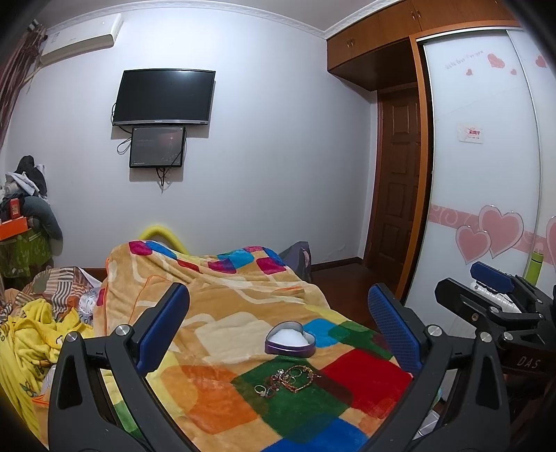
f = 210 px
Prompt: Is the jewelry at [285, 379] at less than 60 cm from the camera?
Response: Yep.

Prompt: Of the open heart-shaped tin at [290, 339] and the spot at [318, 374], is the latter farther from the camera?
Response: Nope.

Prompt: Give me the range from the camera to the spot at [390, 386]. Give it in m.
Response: 0.259 m.

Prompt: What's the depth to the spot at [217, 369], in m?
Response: 0.312 m.

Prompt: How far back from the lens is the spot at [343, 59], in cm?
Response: 146.0 cm.

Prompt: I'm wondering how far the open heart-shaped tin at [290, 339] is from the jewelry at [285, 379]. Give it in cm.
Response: 10.7 cm.

